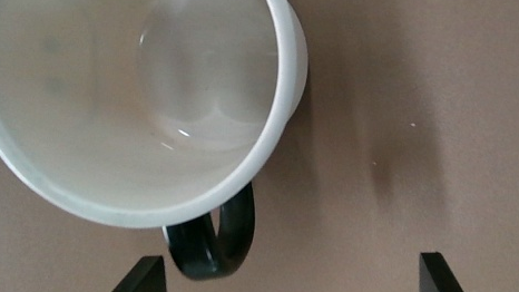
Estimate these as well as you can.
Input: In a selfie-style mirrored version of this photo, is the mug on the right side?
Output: yes
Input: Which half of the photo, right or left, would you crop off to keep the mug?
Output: right
